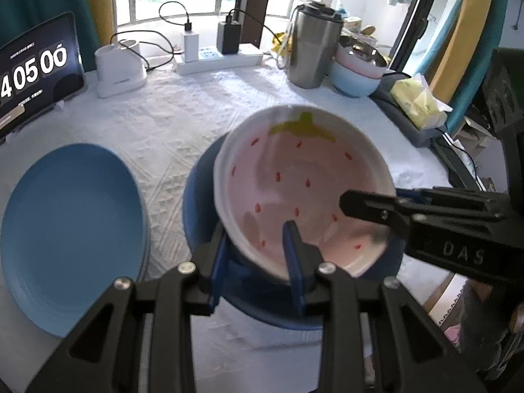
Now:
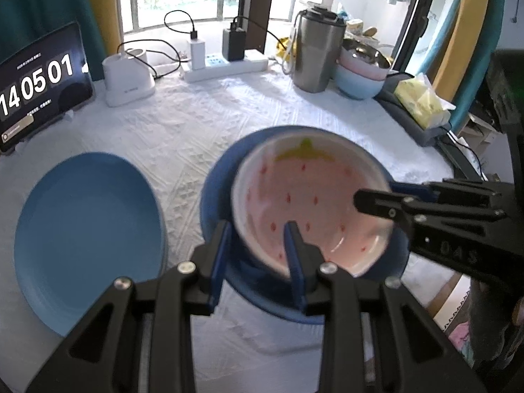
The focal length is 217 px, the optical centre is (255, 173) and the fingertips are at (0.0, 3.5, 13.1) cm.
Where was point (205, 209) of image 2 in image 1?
[190, 204]
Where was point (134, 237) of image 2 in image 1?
[118, 231]
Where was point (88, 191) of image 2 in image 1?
[75, 184]
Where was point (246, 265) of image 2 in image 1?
[234, 264]
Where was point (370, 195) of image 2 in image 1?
[359, 196]
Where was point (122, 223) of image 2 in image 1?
[106, 216]
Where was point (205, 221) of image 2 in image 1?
[190, 216]
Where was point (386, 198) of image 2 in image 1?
[377, 200]
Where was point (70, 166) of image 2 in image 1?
[57, 157]
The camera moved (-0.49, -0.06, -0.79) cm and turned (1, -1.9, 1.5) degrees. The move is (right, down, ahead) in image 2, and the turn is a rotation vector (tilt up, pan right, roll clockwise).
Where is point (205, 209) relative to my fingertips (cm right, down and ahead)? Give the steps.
In image 1: (190, 204)
Lens distortion: small
With the camera's turn undone = (190, 204) rotated by (-1, 1.9, -1.5) degrees = (198, 209)
Shift in x = 198 - 205 = -7 px, too small to triangulate
Depth by eye ~ 13.7 cm
Right of the camera = (x - centre x) * depth / focal length = (205 - 255) * 13.7 / 217 = -3.2 cm
Down from the camera = (y - centre y) * depth / focal length = (209 - 173) * 13.7 / 217 = 2.3 cm
From the fingertips = (right, down, depth) - fingertips = (-3.2, 2.3, 13.7) - (0.0, 3.5, 13.1) = (-3.2, -1.2, 0.6) cm
If I closed now, would that point be between the fingertips? maybe
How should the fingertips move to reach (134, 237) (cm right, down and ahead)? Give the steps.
In image 1: (118, 231)
Lens distortion: too large to triangulate
Depth by eye ~ 17.8 cm
Right of the camera ~ -11.5 cm
Down from the camera ~ 6.1 cm
From the fingertips = (right, down, depth) - fingertips = (-11.5, 6.1, 17.8) - (0.0, 3.5, 13.1) = (-11.5, 2.6, 4.7) cm
If I closed now, would that point be between the fingertips? no
